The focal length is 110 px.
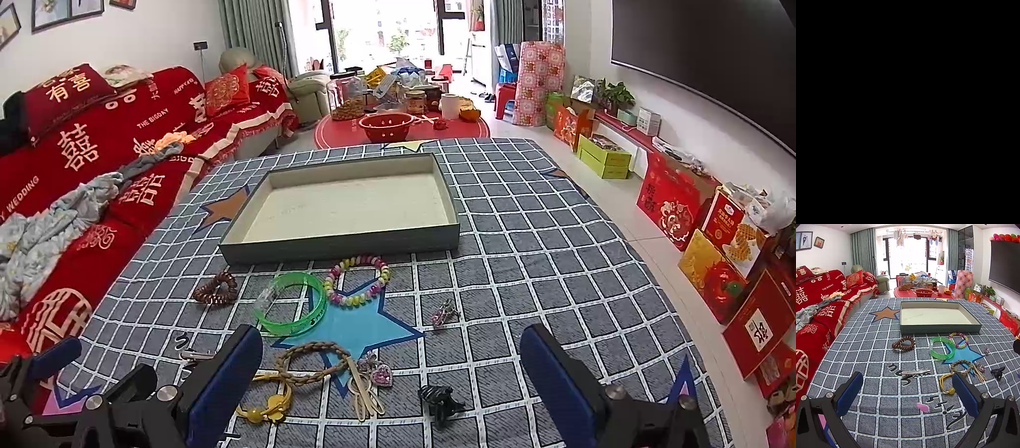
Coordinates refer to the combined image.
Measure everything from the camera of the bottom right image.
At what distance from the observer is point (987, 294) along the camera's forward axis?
1.821 metres

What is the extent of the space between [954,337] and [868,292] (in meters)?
1.885

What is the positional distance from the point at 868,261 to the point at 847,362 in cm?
354.2

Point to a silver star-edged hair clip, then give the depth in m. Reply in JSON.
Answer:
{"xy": [916, 372], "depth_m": 0.215}

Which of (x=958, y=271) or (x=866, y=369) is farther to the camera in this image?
(x=958, y=271)

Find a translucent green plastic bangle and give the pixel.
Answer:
(942, 348)

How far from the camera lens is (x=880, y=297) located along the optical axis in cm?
240.6

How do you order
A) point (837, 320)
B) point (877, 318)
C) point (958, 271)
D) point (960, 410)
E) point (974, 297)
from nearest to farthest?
point (960, 410) → point (877, 318) → point (837, 320) → point (974, 297) → point (958, 271)

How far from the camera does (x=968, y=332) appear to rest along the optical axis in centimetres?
33.1

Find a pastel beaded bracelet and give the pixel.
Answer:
(958,339)

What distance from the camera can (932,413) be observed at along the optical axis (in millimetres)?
146

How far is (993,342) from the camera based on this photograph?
0.290 m

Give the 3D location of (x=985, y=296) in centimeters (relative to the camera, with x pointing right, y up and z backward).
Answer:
(175.8, 93.8, -184.3)

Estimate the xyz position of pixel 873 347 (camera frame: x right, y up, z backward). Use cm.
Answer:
(-9.5, -3.1, -28.5)

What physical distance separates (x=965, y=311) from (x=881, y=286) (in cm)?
240.1

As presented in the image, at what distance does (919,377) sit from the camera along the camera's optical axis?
21.0 centimetres

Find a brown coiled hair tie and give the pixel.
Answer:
(904, 343)

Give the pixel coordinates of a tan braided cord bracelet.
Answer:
[962,366]

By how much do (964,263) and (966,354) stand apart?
330.9cm

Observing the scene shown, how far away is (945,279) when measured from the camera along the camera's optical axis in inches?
120.54

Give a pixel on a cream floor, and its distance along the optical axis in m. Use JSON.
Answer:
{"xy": [939, 316], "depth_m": 0.415}

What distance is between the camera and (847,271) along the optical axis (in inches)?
89.25

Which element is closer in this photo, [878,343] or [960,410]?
[960,410]
